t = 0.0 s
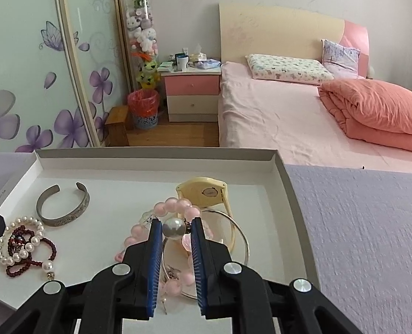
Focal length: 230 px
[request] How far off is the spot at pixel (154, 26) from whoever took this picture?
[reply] Approximately 68.2 inches
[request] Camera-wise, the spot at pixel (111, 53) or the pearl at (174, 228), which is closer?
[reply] The pearl at (174, 228)
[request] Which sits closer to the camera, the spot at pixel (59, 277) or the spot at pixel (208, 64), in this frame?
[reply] The spot at pixel (59, 277)
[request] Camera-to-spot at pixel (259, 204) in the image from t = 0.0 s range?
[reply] Approximately 9.1 inches
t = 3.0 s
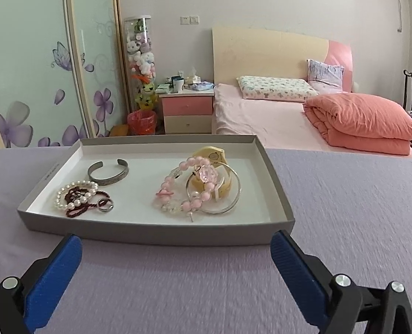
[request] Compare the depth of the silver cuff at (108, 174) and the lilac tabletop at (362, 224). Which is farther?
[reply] The silver cuff
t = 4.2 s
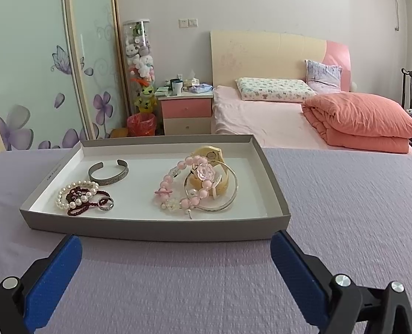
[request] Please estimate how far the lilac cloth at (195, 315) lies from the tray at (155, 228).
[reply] Approximately 3.8 inches
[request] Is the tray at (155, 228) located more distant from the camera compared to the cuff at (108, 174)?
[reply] Nope
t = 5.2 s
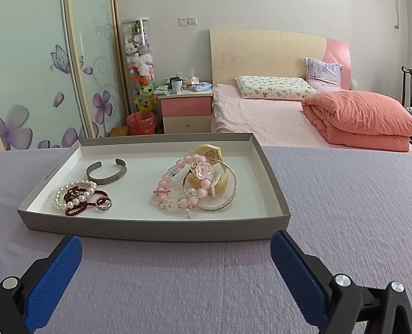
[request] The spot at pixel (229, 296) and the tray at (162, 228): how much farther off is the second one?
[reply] Approximately 1.5 inches
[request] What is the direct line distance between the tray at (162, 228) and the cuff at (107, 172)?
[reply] Approximately 7.2 inches
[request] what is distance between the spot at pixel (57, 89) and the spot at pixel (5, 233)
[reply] Approximately 47.1 inches
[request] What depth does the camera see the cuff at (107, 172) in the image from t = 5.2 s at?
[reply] Approximately 13.6 inches
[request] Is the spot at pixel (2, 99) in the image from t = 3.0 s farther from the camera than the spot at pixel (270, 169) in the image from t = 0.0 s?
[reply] Yep
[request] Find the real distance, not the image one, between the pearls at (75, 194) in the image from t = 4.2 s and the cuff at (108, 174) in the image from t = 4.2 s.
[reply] Approximately 3.0 inches
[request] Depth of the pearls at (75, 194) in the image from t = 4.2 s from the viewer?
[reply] Approximately 11.0 inches
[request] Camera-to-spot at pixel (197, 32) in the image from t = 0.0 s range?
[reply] Approximately 69.5 inches
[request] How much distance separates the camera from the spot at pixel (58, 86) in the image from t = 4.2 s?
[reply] Approximately 43.2 inches
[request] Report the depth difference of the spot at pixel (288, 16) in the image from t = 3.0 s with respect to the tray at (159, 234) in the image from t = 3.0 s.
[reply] Approximately 60.6 inches
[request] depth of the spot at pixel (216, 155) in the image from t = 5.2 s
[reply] Approximately 13.1 inches
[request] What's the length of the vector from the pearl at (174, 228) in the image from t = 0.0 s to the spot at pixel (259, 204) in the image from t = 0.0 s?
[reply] Approximately 5.1 inches
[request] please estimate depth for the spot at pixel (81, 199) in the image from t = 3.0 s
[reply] Approximately 10.5 inches
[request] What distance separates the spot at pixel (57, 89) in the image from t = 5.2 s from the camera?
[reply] Approximately 42.8 inches
